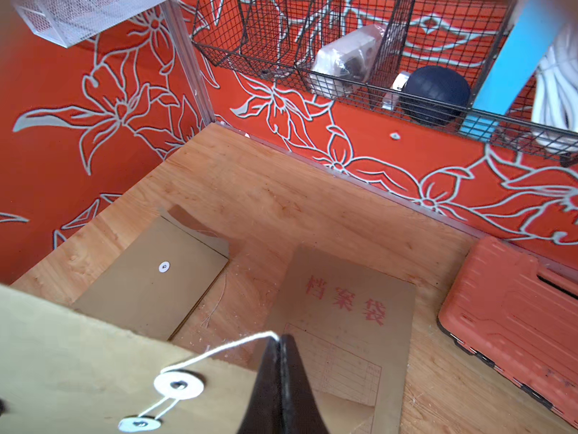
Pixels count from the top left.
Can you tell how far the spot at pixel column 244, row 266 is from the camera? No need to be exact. 21 inches.
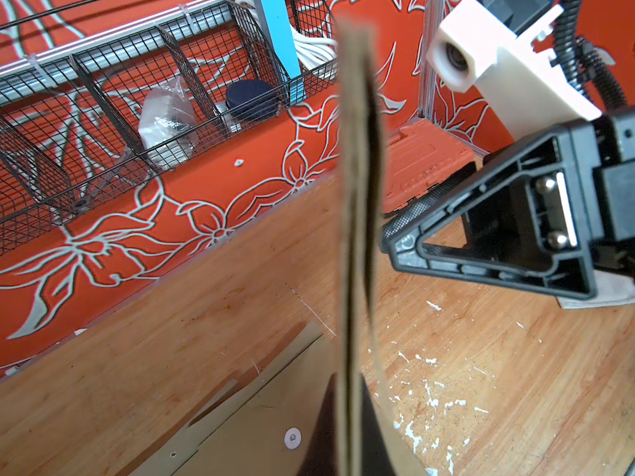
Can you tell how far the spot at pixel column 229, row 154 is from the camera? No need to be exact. 24 inches.
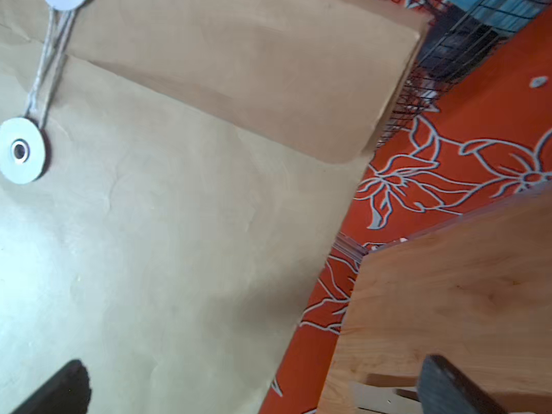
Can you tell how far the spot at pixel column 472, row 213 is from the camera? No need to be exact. 21 inches.
